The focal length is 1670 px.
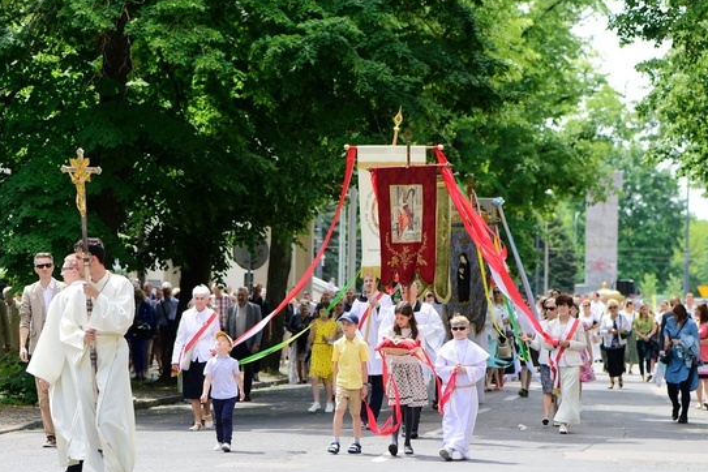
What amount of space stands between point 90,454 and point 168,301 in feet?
71.3

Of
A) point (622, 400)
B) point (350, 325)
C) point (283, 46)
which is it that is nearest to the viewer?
point (350, 325)

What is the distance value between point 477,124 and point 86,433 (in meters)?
31.0

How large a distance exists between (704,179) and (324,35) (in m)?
12.1

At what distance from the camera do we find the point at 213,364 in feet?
62.1

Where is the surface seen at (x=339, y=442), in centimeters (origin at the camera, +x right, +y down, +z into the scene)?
(-16, 237, 1917)

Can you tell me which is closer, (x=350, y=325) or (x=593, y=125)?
(x=350, y=325)

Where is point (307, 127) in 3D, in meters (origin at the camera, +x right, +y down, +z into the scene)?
(-0.78, -1.81, 27.85)

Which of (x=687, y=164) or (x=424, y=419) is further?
(x=687, y=164)

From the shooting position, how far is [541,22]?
4707cm

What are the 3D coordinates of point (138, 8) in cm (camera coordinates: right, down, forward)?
(-317, -335, 2461)

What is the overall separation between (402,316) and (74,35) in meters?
9.65

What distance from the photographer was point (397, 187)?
82.4ft

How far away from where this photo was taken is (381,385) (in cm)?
2207

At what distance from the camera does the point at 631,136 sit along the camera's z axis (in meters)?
51.3

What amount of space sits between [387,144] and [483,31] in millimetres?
3602

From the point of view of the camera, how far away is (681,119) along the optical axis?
3022 cm

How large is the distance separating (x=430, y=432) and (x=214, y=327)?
3.25 metres

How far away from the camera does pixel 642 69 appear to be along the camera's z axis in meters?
27.8

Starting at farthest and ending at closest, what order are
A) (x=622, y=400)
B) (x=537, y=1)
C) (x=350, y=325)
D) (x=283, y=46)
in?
(x=537, y=1) → (x=622, y=400) → (x=283, y=46) → (x=350, y=325)

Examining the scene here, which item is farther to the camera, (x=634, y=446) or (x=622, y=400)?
(x=622, y=400)

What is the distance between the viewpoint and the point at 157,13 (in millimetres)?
23529

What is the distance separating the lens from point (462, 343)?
730 inches
